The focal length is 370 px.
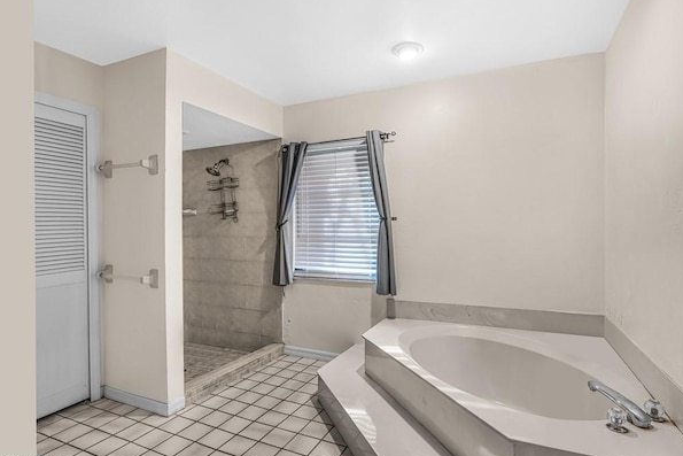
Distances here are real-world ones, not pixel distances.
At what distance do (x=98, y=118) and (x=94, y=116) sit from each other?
27mm

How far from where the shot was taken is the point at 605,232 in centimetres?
234

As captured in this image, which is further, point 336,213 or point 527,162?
point 336,213

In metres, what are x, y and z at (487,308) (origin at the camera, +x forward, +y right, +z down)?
(2.67, 1.05, 0.58)

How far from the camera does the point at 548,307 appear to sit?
250 centimetres

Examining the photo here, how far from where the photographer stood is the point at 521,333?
2489 mm

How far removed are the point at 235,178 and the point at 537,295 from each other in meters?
2.82

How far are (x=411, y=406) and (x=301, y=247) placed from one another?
1799 mm

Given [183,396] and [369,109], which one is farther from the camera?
[369,109]

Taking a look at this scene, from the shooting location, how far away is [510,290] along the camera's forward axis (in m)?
2.60

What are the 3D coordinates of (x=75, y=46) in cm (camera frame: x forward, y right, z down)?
(234, -164, -112)

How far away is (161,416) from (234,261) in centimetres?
161

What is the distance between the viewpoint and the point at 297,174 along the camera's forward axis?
3.26 meters

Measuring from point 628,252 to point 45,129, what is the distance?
3405 mm

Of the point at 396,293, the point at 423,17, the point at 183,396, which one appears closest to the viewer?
the point at 423,17

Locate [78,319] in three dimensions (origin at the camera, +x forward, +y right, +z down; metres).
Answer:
(2.49, -1.73, 0.60)

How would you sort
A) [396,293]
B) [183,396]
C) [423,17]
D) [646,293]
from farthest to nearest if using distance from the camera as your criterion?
1. [396,293]
2. [183,396]
3. [423,17]
4. [646,293]

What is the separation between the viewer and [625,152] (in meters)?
1.97

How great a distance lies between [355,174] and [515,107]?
1.30m

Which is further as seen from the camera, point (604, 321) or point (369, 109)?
point (369, 109)

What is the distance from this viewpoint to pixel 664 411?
141cm

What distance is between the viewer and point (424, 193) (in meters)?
2.89

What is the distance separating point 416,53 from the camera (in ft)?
7.87
